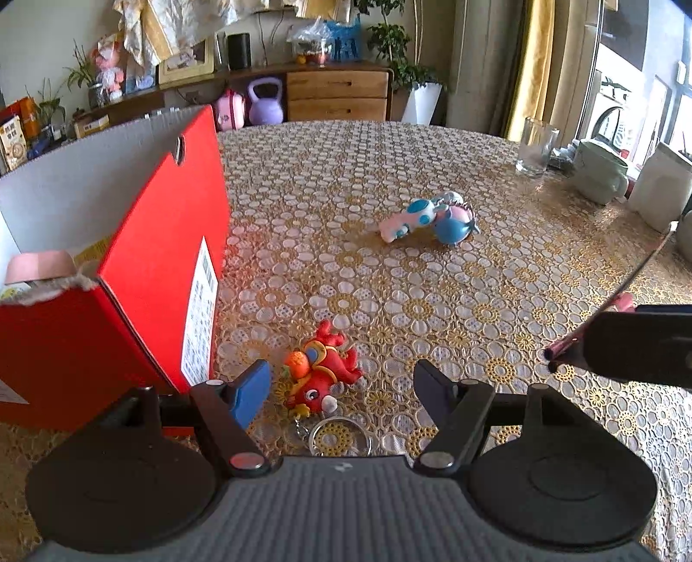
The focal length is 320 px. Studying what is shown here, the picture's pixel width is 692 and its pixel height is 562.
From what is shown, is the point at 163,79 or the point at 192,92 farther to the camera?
the point at 192,92

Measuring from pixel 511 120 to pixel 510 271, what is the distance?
1481 millimetres

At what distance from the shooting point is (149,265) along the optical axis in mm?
100

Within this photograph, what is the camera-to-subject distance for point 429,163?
38.1 cm

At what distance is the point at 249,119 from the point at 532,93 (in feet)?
4.619

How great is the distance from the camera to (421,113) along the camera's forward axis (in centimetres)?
149.7

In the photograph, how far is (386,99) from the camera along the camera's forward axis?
1405mm

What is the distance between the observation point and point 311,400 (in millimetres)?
148

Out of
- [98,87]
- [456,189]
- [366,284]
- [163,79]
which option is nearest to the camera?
[366,284]

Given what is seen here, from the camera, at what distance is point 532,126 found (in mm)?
344

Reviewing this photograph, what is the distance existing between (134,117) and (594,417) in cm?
195.2

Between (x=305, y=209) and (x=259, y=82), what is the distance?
139.6cm

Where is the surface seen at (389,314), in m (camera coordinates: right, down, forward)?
(0.029, 0.016, 0.201)

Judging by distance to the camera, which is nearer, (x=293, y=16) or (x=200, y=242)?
(x=200, y=242)

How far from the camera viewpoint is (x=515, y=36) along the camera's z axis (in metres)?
1.039

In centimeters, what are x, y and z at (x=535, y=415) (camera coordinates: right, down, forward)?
(4.9, 3.3, 6.8)

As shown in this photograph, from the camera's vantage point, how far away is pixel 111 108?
1160 mm

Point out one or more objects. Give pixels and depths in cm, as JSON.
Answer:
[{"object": "red box", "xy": [143, 276], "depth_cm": 9.4}, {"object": "red toy keychain", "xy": [320, 376], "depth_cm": 15.5}]
